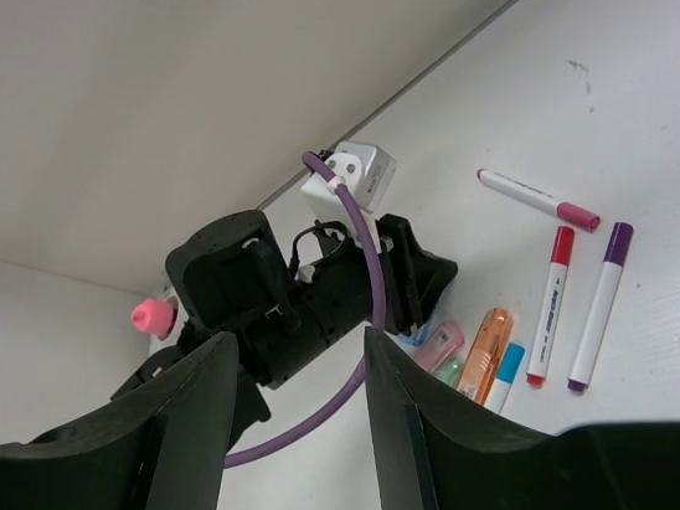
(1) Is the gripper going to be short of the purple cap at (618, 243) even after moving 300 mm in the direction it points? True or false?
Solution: false
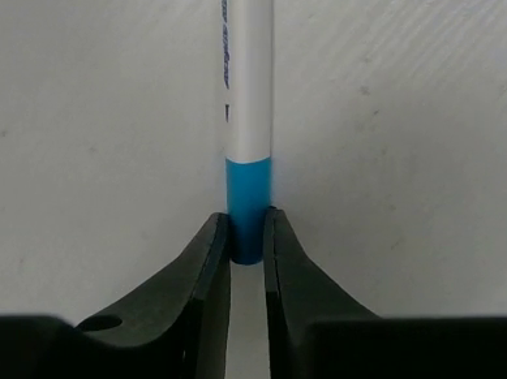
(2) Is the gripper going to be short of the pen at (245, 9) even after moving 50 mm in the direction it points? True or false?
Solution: false
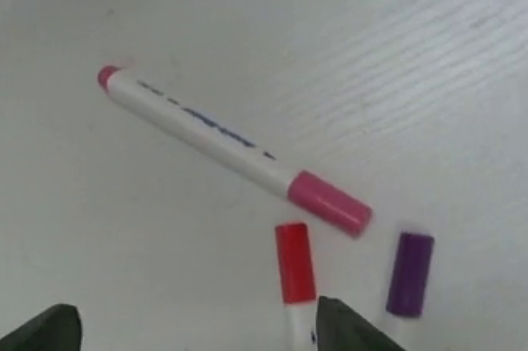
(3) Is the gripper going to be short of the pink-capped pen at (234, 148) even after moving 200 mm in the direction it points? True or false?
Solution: false
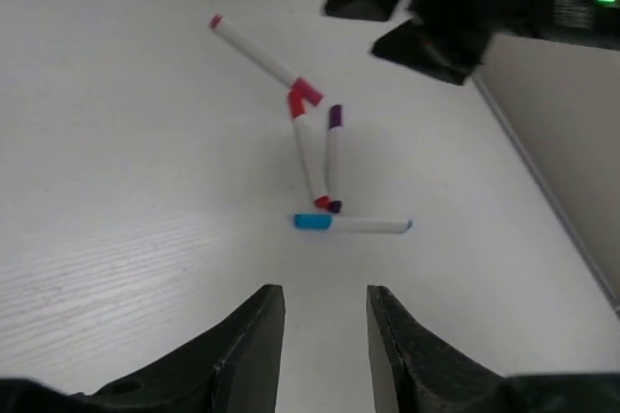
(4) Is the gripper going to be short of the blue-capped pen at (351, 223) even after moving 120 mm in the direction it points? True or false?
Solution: true
